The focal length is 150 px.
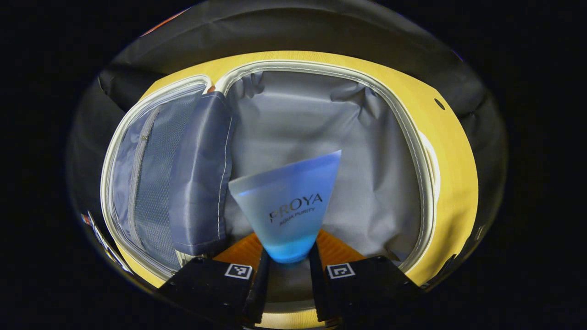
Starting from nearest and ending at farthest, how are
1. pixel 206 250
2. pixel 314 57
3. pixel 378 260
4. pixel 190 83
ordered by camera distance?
pixel 378 260 → pixel 206 250 → pixel 190 83 → pixel 314 57

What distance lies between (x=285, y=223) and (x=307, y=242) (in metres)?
0.04

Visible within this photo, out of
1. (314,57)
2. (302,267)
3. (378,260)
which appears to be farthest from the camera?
(314,57)

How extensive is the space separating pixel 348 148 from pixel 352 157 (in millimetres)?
15

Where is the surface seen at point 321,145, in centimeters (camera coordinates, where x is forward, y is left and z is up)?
(17.5, -3.6, 3.0)

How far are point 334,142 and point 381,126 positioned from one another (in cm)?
7.1

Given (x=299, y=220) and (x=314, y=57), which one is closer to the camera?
(x=299, y=220)

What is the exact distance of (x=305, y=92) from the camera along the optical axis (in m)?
0.18

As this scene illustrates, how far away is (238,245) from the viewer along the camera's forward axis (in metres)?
0.10

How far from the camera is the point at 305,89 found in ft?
0.58

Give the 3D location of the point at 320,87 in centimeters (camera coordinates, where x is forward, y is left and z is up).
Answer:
(17.4, -3.9, 12.7)

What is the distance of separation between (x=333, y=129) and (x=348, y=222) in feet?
0.44

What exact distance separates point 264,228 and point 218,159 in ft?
0.30

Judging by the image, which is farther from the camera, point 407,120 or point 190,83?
point 190,83

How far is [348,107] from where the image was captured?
187mm

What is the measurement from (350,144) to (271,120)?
108 millimetres

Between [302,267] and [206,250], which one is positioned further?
[302,267]

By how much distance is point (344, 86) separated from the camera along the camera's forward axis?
16.5 centimetres

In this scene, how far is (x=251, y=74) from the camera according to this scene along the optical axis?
15.0cm

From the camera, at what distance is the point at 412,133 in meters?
0.12

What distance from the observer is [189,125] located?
10.5 cm

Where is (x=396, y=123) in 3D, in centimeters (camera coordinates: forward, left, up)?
(14.1, -13.0, 6.2)

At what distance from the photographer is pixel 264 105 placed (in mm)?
182
